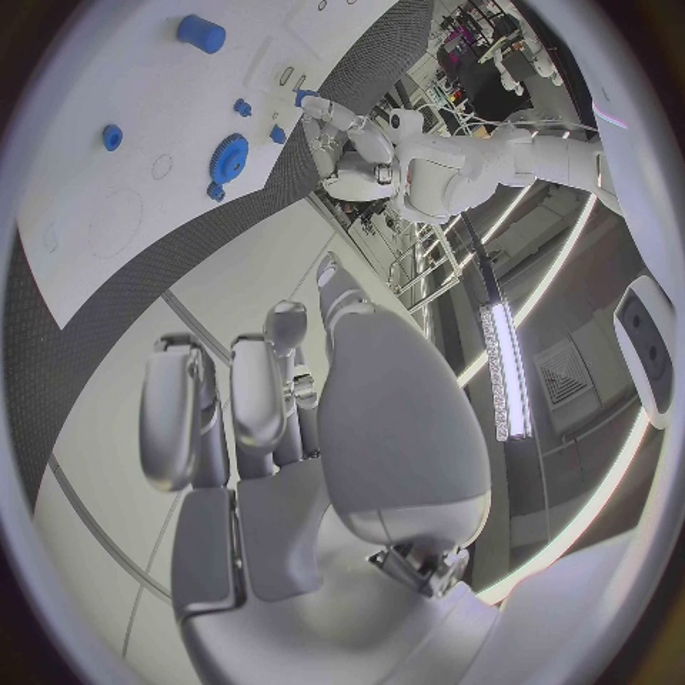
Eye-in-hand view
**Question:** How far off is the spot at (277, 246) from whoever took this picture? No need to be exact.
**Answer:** 107 cm

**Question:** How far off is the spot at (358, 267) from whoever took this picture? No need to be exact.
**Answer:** 135 cm

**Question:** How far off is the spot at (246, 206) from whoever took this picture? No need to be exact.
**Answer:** 37 cm

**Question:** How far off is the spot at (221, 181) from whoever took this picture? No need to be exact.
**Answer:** 21 cm

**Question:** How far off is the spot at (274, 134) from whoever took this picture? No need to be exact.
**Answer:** 23 cm

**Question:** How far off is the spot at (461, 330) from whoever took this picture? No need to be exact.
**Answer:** 260 cm

